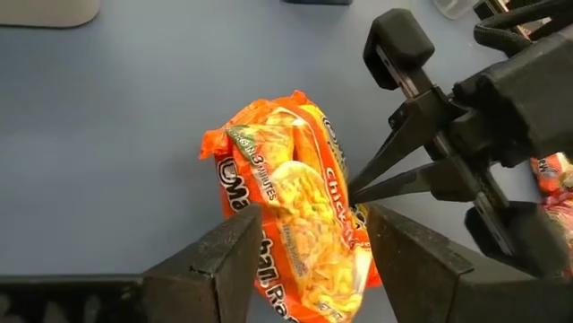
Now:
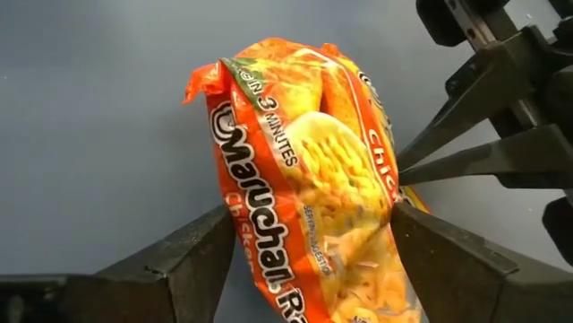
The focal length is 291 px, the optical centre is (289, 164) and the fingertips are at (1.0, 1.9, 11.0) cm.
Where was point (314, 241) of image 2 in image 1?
[292, 251]
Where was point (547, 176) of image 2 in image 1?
[456, 193]
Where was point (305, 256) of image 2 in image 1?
[286, 260]
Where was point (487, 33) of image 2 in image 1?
[411, 85]
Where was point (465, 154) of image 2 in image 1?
[399, 178]
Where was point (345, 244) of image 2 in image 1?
[312, 252]
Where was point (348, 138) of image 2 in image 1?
[313, 176]
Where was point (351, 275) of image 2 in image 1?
[316, 274]
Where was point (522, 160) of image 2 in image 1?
[435, 180]
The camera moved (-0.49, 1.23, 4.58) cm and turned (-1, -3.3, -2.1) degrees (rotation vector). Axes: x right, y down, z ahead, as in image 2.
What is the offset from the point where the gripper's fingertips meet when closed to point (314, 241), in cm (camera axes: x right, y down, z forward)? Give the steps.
Match in image 1: (292, 251)
Lens distortion: small
Corrected for the turn = (292, 251) rotated by (1, 3.3, 2.1) degrees = (306, 246)
Parallax in x = 306 - 314 = -8 px, too small to triangulate
Depth ≈ 9.7 cm
Right of the camera = (x - centre x) * depth / focal length = (314 - 289) * 9.7 / 291 = 0.8 cm
Down from the camera = (y - centre y) * depth / focal length = (241 - 164) * 9.7 / 291 = 2.6 cm
From the fingertips = (right, down, depth) - fingertips = (0.8, 2.6, 9.7) - (1.0, 1.9, 11.0) = (-0.2, 0.7, -1.3) cm
Between the fingers? yes
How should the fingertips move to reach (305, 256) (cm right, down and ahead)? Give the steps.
Match in image 1: (286, 260)
Lens distortion: small
Corrected for the turn = (286, 260) rotated by (1, 3.3, 2.1) degrees = (299, 255)
Parallax in x = 299 - 305 = -6 px, too small to triangulate
Depth ≈ 9.6 cm
Right of the camera = (x - centre x) * depth / focal length = (305 - 289) * 9.6 / 291 = 0.5 cm
Down from the camera = (y - centre y) * depth / focal length = (256 - 164) * 9.6 / 291 = 3.0 cm
From the fingertips = (right, down, depth) - fingertips = (0.5, 3.0, 9.6) - (1.0, 1.9, 11.0) = (-0.5, 1.1, -1.4) cm
Between the fingers? yes
